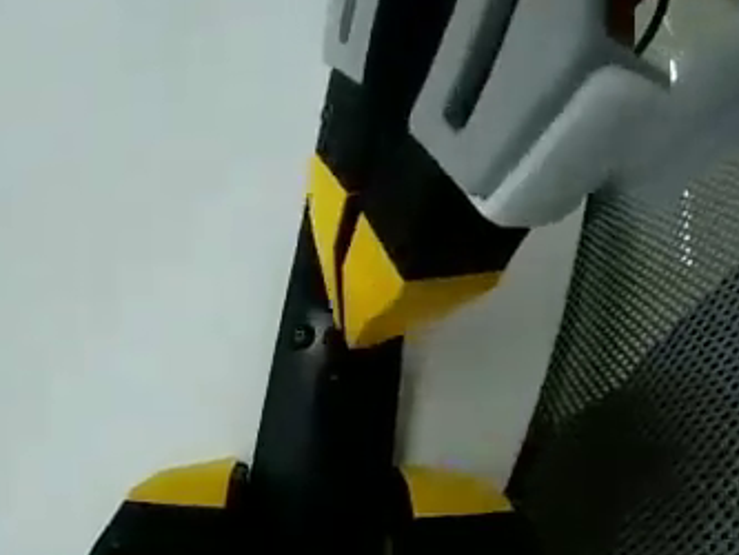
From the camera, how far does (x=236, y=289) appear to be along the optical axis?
0.516 ft

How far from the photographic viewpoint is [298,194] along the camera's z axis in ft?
0.596

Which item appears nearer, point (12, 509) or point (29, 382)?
point (12, 509)

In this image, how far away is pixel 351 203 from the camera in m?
0.097

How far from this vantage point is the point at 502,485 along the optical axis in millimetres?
128

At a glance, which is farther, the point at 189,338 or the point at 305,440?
the point at 189,338

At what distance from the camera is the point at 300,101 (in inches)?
8.39

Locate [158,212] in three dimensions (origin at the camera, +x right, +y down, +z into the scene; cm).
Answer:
(-8.4, -2.5, 17.2)

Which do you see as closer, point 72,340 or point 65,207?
point 72,340

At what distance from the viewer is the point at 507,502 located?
0.087 metres

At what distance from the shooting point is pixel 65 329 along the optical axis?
0.141m

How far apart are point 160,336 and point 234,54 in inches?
6.73

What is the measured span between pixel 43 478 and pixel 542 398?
16.3cm

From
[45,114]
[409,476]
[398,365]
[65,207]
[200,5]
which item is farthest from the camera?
[200,5]

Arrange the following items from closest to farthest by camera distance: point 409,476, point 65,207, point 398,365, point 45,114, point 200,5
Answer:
1. point 409,476
2. point 398,365
3. point 65,207
4. point 45,114
5. point 200,5

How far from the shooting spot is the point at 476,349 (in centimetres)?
15.1

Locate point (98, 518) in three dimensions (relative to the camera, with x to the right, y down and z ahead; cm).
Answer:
(-7.8, 7.5, 11.1)

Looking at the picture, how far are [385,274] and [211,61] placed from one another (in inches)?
8.15

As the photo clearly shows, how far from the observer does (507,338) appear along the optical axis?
15.4 cm

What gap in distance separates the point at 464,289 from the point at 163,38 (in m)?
0.259

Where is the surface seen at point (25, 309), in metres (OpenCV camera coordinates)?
(-0.129, 0.016, 0.143)

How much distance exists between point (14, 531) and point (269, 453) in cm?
9.5

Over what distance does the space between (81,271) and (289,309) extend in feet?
0.293
